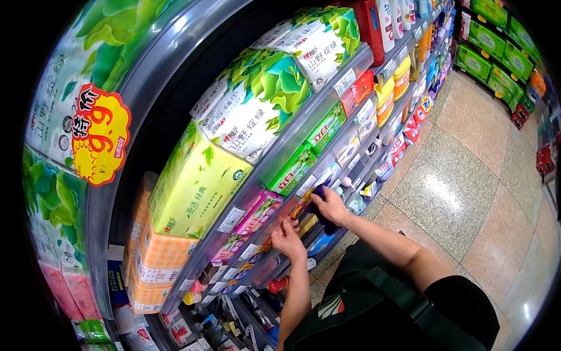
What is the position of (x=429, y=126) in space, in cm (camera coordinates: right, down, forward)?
(118.6, -48.5, 122.7)

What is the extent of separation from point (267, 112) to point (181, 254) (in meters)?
0.286

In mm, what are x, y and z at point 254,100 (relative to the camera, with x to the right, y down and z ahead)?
(-52, -98, 202)

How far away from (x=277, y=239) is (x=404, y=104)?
783 millimetres

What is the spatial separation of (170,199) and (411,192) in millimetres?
1448

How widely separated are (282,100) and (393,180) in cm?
128.6

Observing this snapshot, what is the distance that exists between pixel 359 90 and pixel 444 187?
1287mm

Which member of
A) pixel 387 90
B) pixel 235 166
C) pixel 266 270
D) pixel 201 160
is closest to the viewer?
pixel 201 160

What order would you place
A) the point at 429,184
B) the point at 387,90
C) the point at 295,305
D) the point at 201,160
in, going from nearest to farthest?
the point at 201,160, the point at 295,305, the point at 387,90, the point at 429,184

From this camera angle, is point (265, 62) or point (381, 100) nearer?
point (265, 62)

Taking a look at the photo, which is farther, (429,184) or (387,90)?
(429,184)

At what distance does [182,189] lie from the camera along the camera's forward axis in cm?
20.0

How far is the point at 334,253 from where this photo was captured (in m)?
1.294

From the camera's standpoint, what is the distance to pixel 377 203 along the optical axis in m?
1.272

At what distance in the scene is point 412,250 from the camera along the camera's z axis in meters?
0.296

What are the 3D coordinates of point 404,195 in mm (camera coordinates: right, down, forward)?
(833, 113, 1204)

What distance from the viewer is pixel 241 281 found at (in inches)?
23.76

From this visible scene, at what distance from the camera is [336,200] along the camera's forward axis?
0.429 metres

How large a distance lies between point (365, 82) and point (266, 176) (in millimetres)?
310

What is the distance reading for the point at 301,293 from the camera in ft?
1.228

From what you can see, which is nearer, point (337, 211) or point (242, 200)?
point (242, 200)

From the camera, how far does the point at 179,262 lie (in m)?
0.268

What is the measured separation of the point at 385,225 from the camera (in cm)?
120.6
